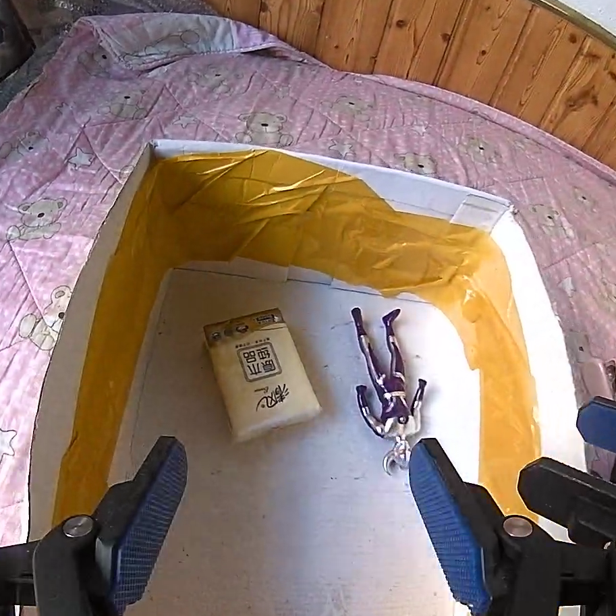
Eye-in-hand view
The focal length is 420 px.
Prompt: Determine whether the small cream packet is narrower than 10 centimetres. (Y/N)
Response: Y.

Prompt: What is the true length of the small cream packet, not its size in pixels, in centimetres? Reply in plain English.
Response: In real life, the small cream packet is about 7 centimetres long.

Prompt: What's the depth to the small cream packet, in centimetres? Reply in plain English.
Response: The small cream packet has a depth from the camera of 25 centimetres.

